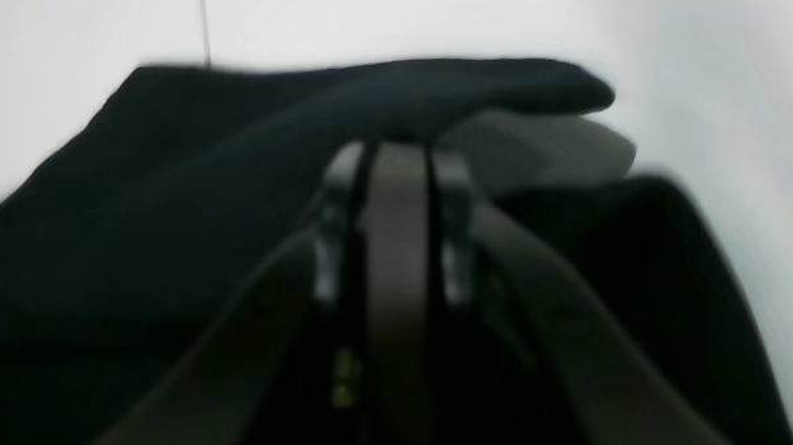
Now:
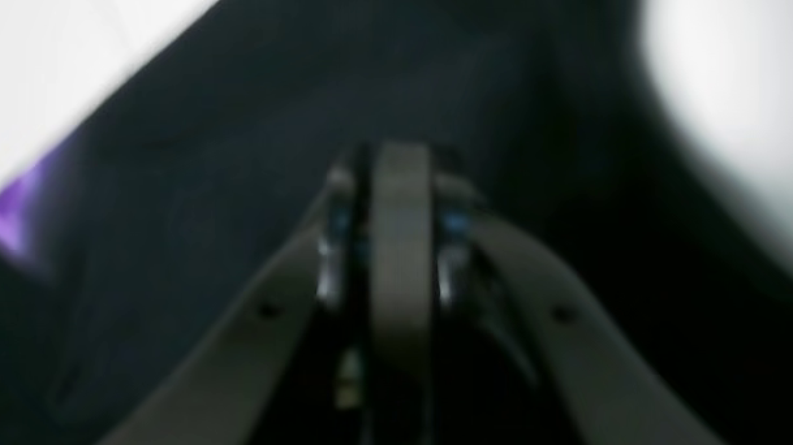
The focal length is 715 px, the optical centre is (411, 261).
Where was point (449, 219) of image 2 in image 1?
on the gripper
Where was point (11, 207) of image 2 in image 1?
out of view
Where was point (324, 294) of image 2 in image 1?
on the gripper
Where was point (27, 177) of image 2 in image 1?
out of view
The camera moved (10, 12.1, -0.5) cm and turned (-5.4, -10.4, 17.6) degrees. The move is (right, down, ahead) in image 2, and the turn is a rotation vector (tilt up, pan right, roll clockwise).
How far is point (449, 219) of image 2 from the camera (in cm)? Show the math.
In image 1: it moves with the camera, so can't triangulate
Depth ≈ 9.8 cm
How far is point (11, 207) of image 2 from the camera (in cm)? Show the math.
In image 1: out of view, so can't triangulate
Depth ≈ 29.5 cm
